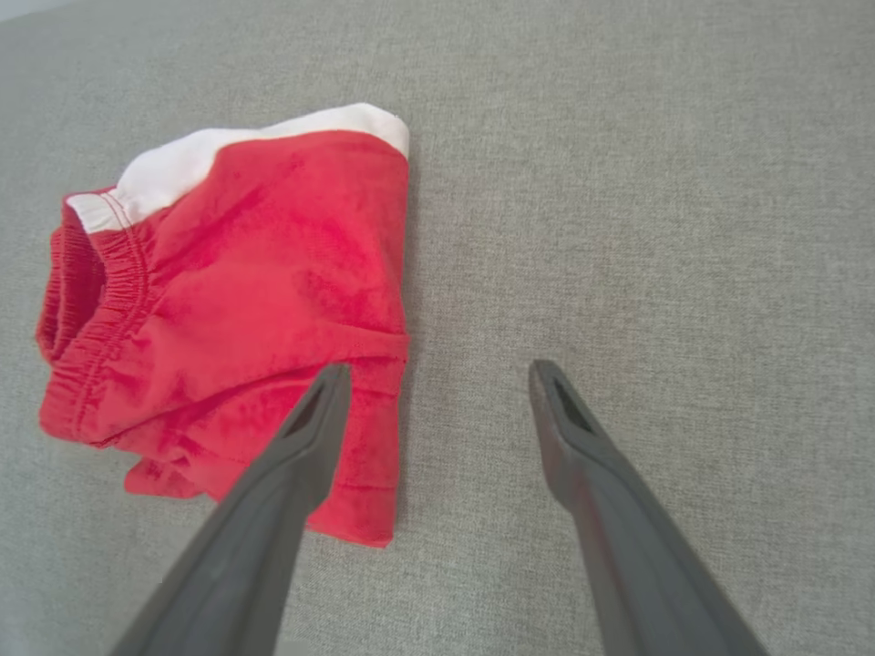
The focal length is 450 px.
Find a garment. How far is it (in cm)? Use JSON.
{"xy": [224, 279], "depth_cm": 16.7}
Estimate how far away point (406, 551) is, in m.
0.18
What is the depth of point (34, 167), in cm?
27.4
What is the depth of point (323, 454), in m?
0.09
